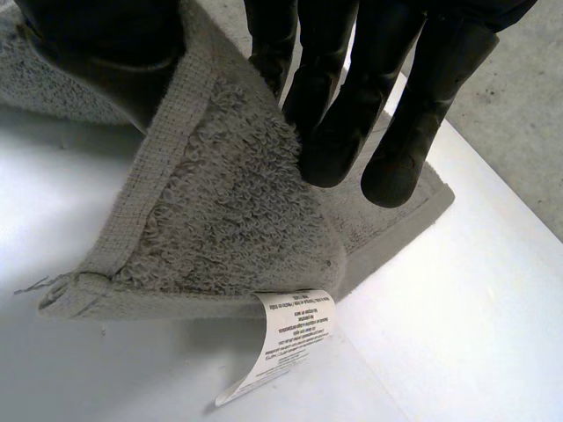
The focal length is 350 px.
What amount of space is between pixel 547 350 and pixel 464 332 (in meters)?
0.121

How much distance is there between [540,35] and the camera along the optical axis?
51.4 cm

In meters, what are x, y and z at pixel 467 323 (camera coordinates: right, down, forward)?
(0.142, 0.086, 0.258)

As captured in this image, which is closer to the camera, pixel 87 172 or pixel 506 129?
pixel 87 172

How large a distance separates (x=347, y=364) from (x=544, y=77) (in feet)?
1.898

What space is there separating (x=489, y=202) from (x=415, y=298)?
0.307 meters

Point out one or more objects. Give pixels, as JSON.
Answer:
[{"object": "white printed label", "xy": [286, 338]}]

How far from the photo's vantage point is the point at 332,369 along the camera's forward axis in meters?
0.170

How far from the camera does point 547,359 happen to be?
29.4 cm

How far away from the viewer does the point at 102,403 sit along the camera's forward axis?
0.383 feet

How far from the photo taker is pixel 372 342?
196mm

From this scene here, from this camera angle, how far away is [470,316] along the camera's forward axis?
0.264 metres

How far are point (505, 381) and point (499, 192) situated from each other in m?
0.370

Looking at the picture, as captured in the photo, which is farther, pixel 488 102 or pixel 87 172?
pixel 488 102

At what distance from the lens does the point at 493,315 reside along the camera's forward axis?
28.5 centimetres

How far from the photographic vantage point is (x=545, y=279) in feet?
1.335

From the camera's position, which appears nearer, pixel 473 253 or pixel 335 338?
pixel 335 338

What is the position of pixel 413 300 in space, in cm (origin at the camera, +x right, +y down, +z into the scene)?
(9.3, 6.3, 23.7)
